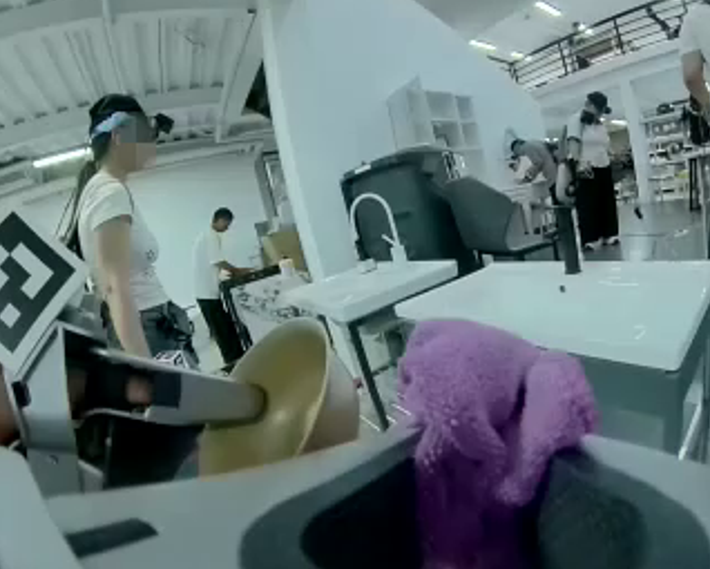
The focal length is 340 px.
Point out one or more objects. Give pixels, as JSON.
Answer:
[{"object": "bowl", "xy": [284, 396]}, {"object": "cloth", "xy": [476, 458]}]

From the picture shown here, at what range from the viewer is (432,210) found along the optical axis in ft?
5.31

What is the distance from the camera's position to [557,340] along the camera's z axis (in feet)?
1.38

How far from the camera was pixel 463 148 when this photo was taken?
9.889 ft

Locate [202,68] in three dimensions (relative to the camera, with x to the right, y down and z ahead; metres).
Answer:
(-1.464, -1.818, 2.730)

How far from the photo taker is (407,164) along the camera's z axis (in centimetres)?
154.0

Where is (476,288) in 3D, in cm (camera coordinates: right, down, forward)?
(29.7, 1.4, 79.8)

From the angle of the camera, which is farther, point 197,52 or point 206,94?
point 206,94

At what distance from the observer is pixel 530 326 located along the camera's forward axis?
0.50 meters

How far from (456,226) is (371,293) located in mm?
881

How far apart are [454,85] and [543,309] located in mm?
3258

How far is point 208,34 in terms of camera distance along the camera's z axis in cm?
226.8

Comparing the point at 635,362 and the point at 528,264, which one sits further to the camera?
the point at 528,264

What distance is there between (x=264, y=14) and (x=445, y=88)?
6.348 ft

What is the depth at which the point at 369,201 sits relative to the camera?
1.71 m

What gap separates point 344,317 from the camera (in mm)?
989

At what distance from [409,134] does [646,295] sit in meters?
2.56

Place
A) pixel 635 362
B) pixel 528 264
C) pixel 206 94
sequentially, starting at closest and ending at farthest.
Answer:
pixel 635 362
pixel 528 264
pixel 206 94
